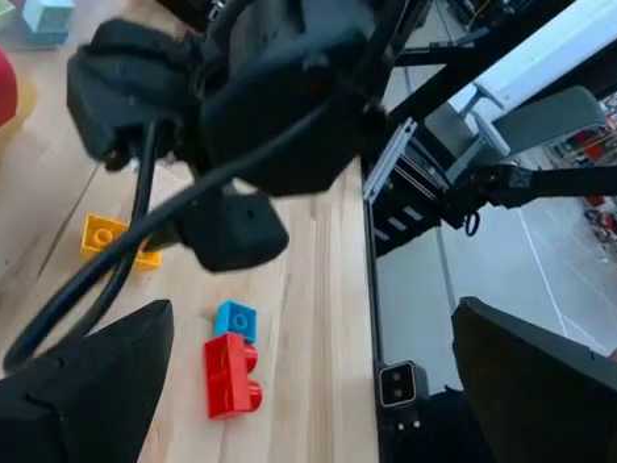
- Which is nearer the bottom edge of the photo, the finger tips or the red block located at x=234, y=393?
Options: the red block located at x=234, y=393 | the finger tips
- the red block located at x=234, y=393
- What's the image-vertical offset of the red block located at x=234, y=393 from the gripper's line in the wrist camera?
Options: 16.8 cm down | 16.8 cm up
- 16.8 cm down
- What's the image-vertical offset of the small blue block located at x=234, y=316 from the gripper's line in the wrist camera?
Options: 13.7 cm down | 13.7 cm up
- 13.7 cm down
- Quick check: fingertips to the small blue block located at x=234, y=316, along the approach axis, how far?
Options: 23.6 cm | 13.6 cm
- 23.6 cm
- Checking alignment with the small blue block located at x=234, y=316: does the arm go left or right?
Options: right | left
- left
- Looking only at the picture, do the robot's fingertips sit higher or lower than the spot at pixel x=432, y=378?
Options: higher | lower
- higher
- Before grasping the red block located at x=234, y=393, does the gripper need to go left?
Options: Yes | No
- Yes
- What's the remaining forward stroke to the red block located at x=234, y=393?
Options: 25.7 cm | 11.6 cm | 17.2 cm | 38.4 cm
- 17.2 cm
